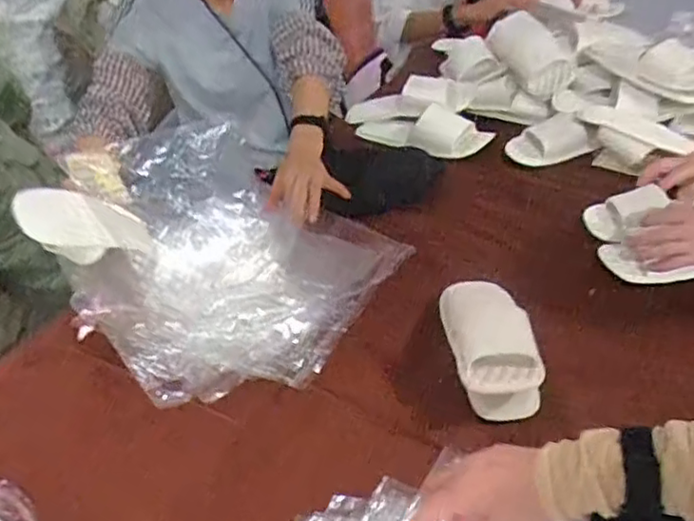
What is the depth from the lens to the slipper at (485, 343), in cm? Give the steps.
Opposite edges: (472, 280), (518, 420)
Real size across the view: about 18.4 cm
Size in the image = sqrt((518 - 472)^2 + (420 - 280)^2) = 147 px
Focal length: about 660 px
Distance from the camera = focal length * real size / size in the image = 660 * 18.4 / 147 = 82.6 cm
